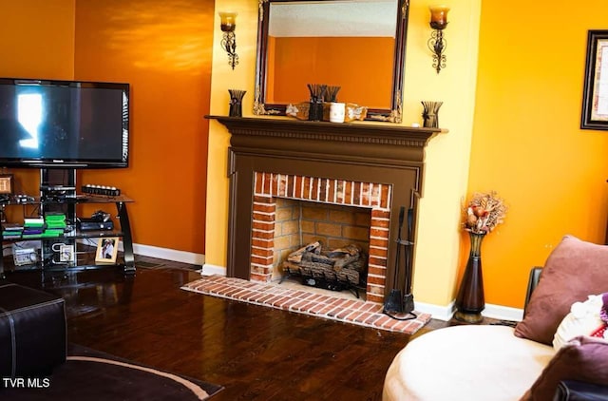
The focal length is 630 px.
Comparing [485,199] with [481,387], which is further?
[485,199]

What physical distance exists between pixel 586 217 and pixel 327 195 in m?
1.70

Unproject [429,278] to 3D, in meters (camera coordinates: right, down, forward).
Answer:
(0.84, 0.52, 4.21)

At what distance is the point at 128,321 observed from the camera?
12.5 ft

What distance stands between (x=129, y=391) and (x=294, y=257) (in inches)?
82.5

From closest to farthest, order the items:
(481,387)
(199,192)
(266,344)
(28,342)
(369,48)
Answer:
(481,387), (28,342), (266,344), (369,48), (199,192)

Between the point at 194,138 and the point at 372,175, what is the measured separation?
1753mm

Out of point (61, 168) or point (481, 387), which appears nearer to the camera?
point (481, 387)

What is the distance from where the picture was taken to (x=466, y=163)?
13.9 feet

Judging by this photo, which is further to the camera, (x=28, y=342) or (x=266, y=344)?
(x=266, y=344)

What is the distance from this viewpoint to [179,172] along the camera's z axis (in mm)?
5418

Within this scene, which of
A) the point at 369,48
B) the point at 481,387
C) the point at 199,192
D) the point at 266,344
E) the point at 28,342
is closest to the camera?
the point at 481,387

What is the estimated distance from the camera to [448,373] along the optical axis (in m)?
2.08

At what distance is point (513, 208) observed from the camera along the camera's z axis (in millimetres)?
4168

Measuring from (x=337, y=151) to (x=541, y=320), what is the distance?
7.19ft

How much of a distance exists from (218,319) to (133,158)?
7.36 ft

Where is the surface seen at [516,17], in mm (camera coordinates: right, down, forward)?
(1360, -1172, 4051)

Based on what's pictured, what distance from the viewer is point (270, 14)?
4.57m

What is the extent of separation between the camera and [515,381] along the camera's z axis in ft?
6.72

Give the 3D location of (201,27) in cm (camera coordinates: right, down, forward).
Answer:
(-84, -142, 517)

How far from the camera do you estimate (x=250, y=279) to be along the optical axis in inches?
188

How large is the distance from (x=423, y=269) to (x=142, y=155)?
272 cm

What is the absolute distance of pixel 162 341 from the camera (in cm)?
349
